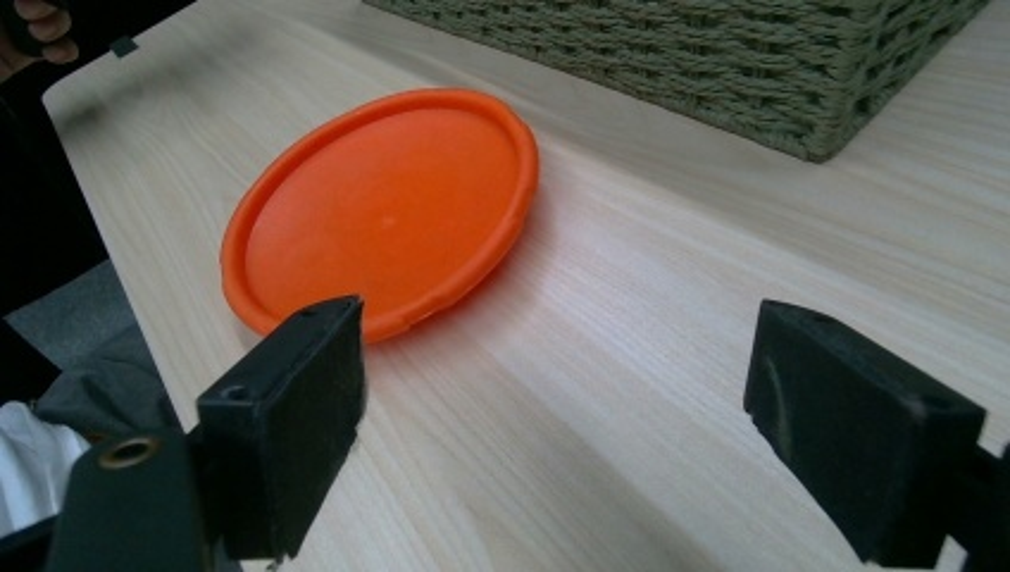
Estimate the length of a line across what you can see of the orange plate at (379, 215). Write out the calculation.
Real size ≈ 14.5 cm
Edge pixels: (228, 302), (529, 136)
Size in pixels = √((529 - 228)² + (302 - 136)²) = 344 px
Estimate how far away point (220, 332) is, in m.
0.24
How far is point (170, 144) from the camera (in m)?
0.36
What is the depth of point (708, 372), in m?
0.17
